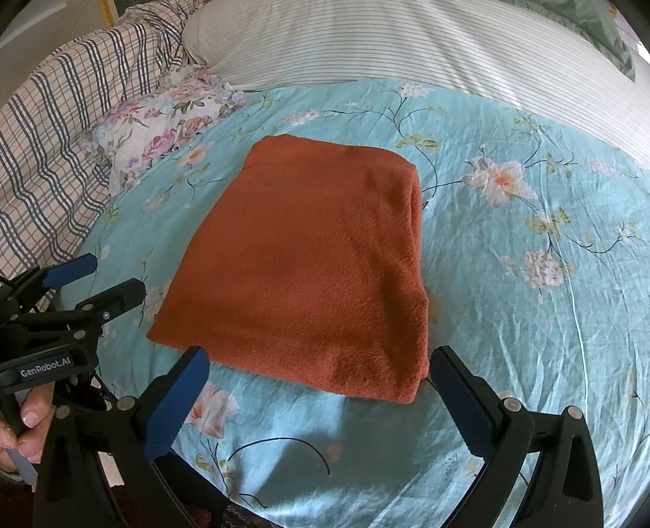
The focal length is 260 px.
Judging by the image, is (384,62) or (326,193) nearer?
(326,193)

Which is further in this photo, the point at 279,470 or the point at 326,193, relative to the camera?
the point at 326,193

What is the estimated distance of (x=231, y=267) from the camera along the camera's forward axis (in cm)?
23.0

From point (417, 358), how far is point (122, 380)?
0.993 ft

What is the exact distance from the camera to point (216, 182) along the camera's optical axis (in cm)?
40.4

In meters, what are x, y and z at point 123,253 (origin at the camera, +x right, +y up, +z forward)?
(-0.330, 0.019, 0.343)

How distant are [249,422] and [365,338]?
0.370ft

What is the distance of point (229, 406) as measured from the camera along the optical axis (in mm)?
183

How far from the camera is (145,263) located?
12.39 inches

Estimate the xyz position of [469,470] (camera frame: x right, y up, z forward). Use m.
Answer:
(0.090, -0.126, 0.107)

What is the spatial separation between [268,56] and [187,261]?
1.933ft

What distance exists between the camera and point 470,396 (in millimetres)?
70

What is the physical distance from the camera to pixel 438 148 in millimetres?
353

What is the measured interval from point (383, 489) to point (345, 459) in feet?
0.12

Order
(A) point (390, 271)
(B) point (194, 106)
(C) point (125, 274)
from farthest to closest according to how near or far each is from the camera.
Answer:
1. (B) point (194, 106)
2. (C) point (125, 274)
3. (A) point (390, 271)

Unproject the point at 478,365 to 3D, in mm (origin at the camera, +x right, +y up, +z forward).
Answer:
(111, -72, 157)

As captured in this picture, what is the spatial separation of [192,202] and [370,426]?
395mm

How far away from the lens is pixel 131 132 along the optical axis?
464mm

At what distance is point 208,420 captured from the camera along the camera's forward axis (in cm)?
17.8

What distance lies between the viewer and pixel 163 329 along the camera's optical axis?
0.684ft

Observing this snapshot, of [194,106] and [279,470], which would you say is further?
[194,106]

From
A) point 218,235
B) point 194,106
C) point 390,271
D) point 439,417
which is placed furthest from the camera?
point 194,106

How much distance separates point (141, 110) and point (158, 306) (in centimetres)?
56.9
